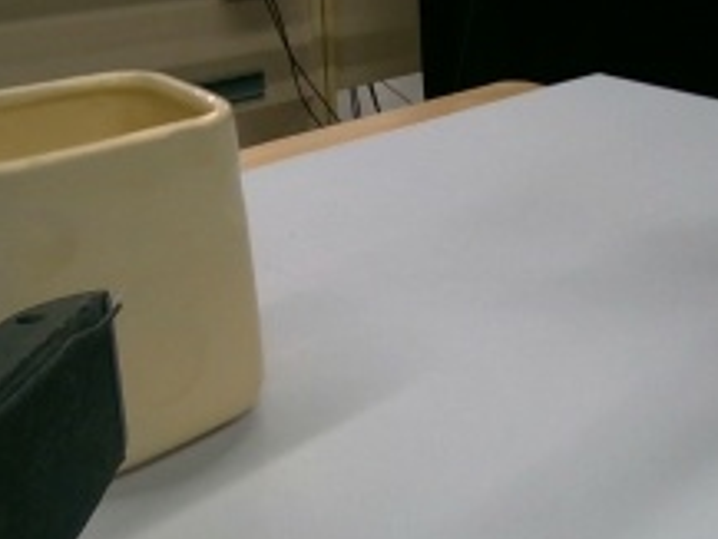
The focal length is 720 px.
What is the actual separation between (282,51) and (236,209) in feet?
4.963

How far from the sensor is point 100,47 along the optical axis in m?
1.404

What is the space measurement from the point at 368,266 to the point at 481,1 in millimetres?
1284

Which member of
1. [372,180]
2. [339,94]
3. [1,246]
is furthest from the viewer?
[339,94]

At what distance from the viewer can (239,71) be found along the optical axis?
1602 mm

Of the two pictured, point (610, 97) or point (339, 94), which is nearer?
point (610, 97)

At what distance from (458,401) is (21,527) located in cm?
20.4

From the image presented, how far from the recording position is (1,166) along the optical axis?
0.574ft

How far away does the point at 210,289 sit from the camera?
0.739ft

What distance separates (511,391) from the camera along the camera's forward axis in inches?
10.44

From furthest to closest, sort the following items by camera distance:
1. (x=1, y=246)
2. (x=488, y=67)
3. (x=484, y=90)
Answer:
(x=488, y=67), (x=484, y=90), (x=1, y=246)

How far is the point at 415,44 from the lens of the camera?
73.77 inches

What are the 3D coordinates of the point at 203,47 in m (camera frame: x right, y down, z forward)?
(-0.327, -0.468, 1.527)

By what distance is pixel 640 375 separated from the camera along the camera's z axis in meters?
0.269

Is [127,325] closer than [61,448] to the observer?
No

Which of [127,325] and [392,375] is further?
[392,375]

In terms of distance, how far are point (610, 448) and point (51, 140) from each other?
0.217m

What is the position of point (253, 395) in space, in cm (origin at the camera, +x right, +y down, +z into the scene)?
(-3.7, 4.4, 25.4)

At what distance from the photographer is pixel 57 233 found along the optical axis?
188 millimetres

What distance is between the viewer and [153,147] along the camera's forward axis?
0.194 m

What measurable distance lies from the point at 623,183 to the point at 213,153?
310 mm

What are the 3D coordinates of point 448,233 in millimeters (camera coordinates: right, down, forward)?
(48, -20, 387)

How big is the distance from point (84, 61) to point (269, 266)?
1.209 metres
